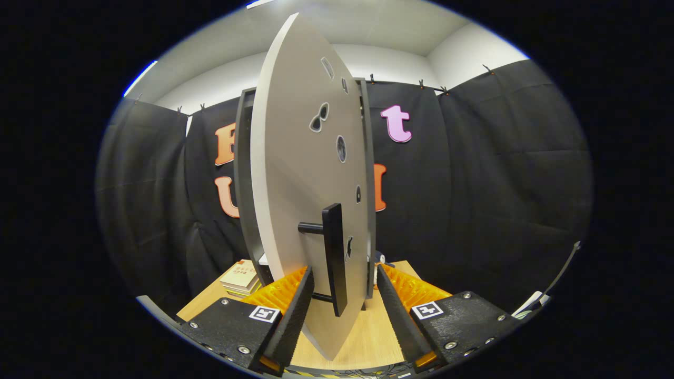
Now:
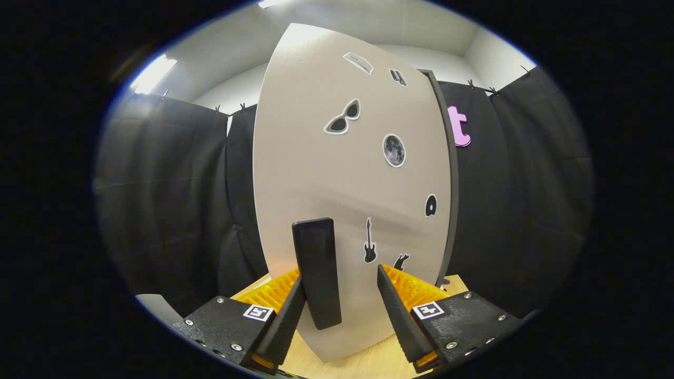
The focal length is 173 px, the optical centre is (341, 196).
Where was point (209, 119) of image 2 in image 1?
[171, 120]
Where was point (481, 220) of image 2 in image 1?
[423, 209]
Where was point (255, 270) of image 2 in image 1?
[218, 266]
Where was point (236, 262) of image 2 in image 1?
[202, 259]
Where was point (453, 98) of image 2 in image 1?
[400, 97]
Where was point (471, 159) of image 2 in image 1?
[410, 154]
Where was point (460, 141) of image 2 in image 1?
[400, 137]
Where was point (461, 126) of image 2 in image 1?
[402, 124]
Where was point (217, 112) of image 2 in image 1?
[178, 113]
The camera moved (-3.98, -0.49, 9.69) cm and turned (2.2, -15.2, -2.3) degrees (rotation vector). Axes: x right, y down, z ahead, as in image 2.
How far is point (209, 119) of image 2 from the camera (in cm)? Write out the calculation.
Match in image 1: (171, 120)
Lens distortion: too large to triangulate
Depth: about 75.8 cm
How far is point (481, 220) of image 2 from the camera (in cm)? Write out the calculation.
Match in image 1: (423, 209)
Lens distortion: too large to triangulate
Depth: about 76.9 cm
